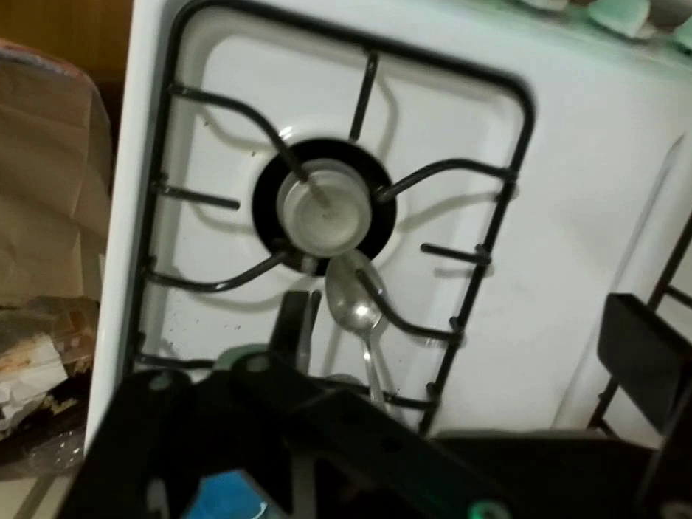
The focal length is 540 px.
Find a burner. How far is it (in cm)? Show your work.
Position in the image: (333, 158)
Opposite edges: (255, 227), (390, 181)
Apparent span = √((390 − 255)² + (227 − 181)²) = 143 px
Physical span ≈ 9.9 cm
Depth = focal length × physical span ÷ apparent span = 540 × 9.9 ÷ 143 = 37.4 cm
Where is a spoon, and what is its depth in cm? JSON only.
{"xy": [355, 313], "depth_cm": 37.6}
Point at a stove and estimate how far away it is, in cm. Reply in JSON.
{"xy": [496, 115], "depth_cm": 35.9}
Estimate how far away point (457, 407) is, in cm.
41.9
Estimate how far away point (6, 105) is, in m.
0.590
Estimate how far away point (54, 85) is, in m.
0.665
